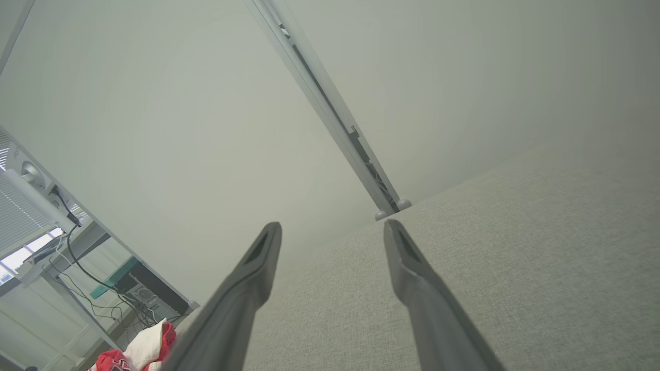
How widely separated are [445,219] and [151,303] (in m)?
1.527

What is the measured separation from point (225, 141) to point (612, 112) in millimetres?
902

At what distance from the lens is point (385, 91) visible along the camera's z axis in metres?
0.593

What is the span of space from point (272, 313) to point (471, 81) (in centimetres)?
61.8

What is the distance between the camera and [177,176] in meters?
0.731

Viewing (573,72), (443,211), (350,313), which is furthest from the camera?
(573,72)

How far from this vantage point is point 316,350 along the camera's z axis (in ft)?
0.938

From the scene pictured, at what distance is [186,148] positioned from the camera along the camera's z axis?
67.7cm

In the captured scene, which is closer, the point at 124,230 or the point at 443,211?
the point at 443,211

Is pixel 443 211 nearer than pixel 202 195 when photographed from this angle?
Yes

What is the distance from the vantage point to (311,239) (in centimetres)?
81.1

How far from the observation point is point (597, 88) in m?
0.517

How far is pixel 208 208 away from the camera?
0.781m

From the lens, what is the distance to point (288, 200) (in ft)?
2.463

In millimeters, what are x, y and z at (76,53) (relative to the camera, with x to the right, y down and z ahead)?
(-600, -312, 571)

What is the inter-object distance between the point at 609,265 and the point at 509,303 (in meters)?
0.080

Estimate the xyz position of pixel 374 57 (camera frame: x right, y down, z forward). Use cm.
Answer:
(10.0, -28.0, 56.0)

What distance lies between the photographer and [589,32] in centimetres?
47.8

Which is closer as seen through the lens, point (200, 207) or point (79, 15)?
point (79, 15)

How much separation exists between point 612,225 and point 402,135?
18.09 inches

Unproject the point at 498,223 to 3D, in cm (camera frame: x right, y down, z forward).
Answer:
(19.6, 4.6, 29.0)

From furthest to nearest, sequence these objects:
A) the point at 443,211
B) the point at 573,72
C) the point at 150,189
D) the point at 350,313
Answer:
the point at 150,189 > the point at 573,72 > the point at 443,211 > the point at 350,313

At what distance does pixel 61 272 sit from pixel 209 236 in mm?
838
